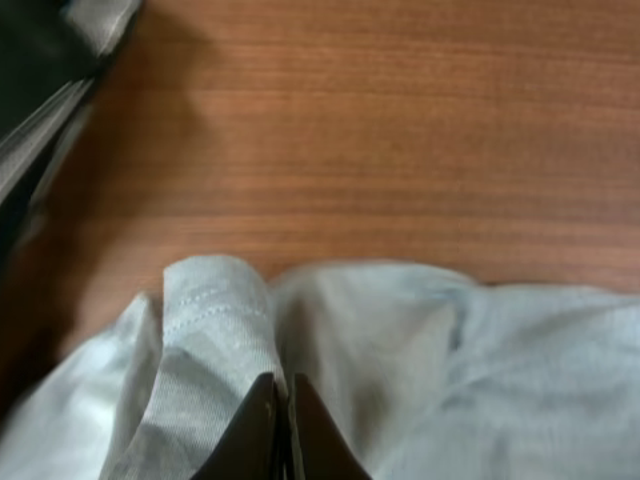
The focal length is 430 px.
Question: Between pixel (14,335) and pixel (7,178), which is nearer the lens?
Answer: pixel (7,178)

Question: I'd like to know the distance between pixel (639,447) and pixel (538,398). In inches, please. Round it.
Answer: 2

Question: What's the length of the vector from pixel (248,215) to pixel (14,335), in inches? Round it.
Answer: 5

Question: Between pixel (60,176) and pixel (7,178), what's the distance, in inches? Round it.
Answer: 3

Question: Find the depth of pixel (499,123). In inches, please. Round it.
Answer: 9

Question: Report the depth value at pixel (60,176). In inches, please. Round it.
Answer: 8

